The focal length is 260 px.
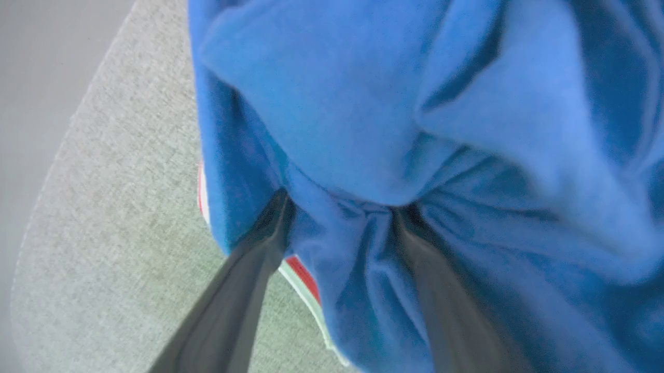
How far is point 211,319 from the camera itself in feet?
0.193

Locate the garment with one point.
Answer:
(363,103)
